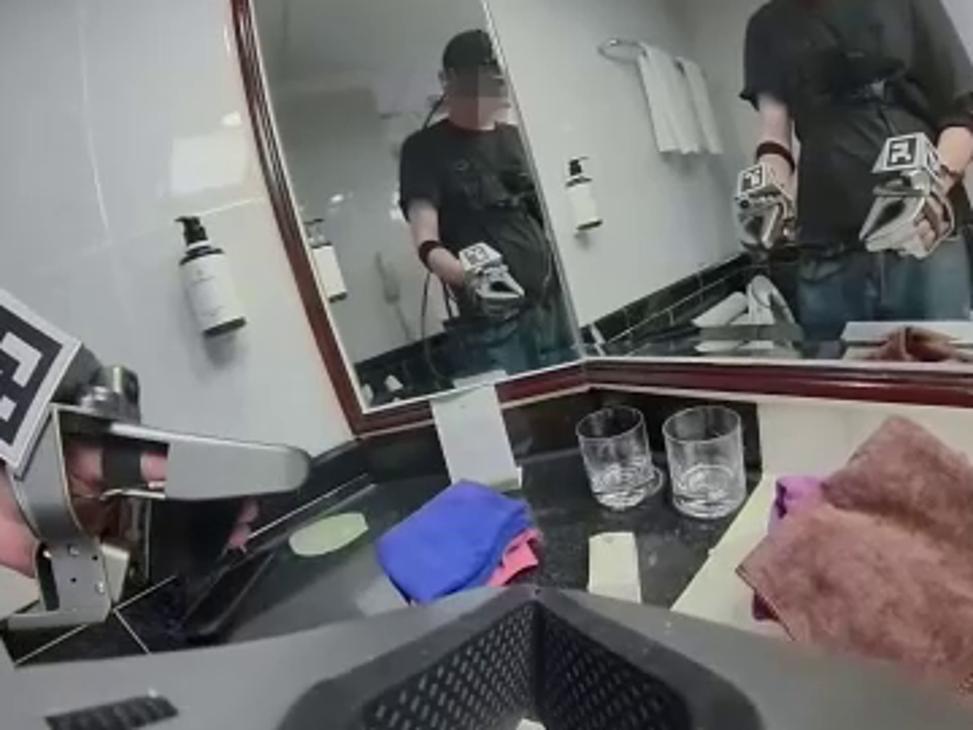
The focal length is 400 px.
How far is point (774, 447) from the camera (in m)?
0.389
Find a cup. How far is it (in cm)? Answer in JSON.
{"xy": [706, 444], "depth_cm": 36.6}
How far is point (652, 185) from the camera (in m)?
1.166
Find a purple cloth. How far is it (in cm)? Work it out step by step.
Location: (455, 542)
Edge pixels: (398, 584), (513, 500)
Size in the image = √((513 − 398)² + (584 − 500)²) = 142 px
True size ≈ 15.1 cm
Depth = focal length × true size / size in the image = 400 × 15.1 / 142 = 42.5 cm
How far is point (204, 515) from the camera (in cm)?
17.3
